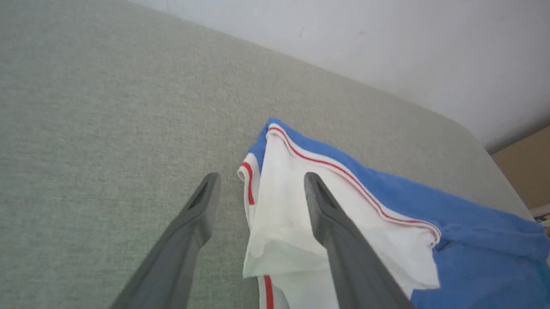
Operator: distance the spot at pixel column 205, row 231 and the garment seen at column 387, row 216
In cm, please.
Robot: around 16.8 centimetres
Operator: What's the additional depth of the spot at pixel column 131, row 21 compared with the spot at pixel column 43, row 185? In cm, please.
Robot: around 11.9 centimetres
Operator: How far away does the garment seen at column 387, row 216 sit from the point where this was shot? In cm, please.
Robot: around 19.3 centimetres
Operator: What's the z-distance of the spot at pixel column 239, row 122 from the camera? In cm, please.
Robot: around 20.3 centimetres
Operator: Can you measure the spot at pixel column 320, row 165 to the spot at pixel column 239, row 122? In cm, please.
Robot: around 8.3 centimetres
Operator: So how far is the spot at pixel column 43, row 185 from the spot at pixel column 85, row 198? In cm, please.
Robot: around 2.4 centimetres
Operator: Could you estimate how far the spot at pixel column 205, row 231 is from the camera? In cm, please.
Robot: around 8.1 centimetres
Operator: Taking depth into account, what's the distance between the spot at pixel column 131, row 21 and the spot at pixel column 216, row 230? In cm, please.
Robot: around 25.5 centimetres
